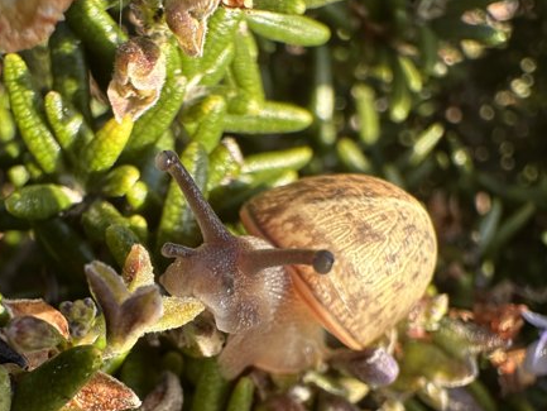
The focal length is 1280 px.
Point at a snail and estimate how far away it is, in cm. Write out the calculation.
Position in the image: (305, 267)
Endpoints: (161, 282), (436, 252)
Span in the image = sqrt((436 - 161)^2 + (282 - 252)^2) = 277 px
Real span: about 1.9 cm
Distance from the camera = focal length * real span / span in the image = 1280 * 1.9 / 277 = 8.8 cm
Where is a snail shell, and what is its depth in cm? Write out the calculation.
Position in the image: (358, 248)
Endpoints: (277, 187), (413, 304)
Span in the image = sqrt((413 - 277)^2 + (304 - 187)^2) = 179 px
Real span: about 1.2 cm
Distance from the camera = focal length * real span / span in the image = 1280 * 1.2 / 179 = 8.6 cm
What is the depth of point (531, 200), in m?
0.104
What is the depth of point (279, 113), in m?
0.090
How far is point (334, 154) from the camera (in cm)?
10.1
